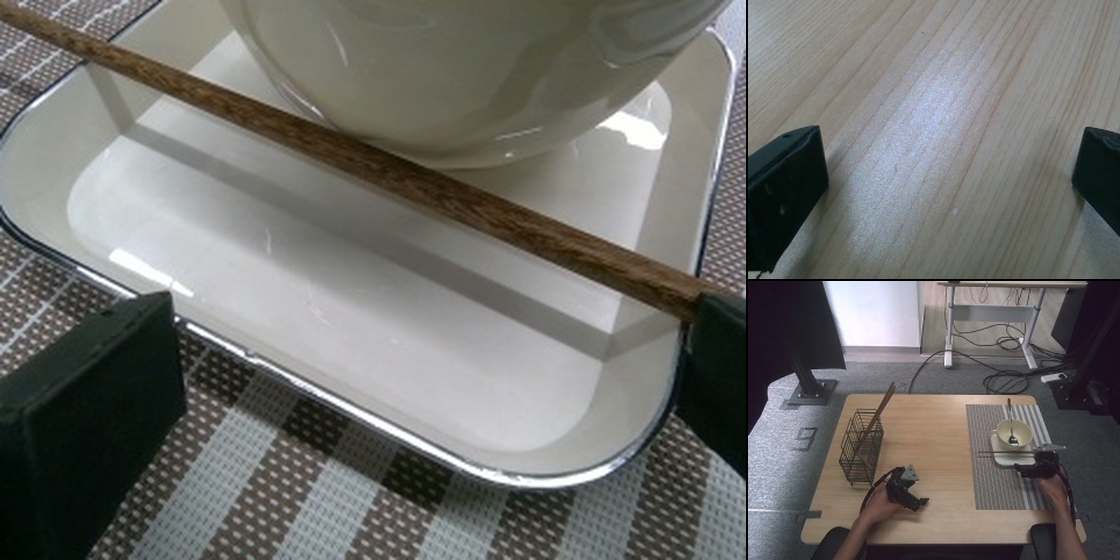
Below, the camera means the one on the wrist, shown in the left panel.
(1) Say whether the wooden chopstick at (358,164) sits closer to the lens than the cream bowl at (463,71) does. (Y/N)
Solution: N
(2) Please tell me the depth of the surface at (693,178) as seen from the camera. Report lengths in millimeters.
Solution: 118 millimeters
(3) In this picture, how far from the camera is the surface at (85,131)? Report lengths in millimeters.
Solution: 130 millimeters
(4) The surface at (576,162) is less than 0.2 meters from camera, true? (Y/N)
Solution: Y
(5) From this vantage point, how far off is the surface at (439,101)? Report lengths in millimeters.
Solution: 88 millimeters
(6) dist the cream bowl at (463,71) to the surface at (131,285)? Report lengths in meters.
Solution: 0.082 meters
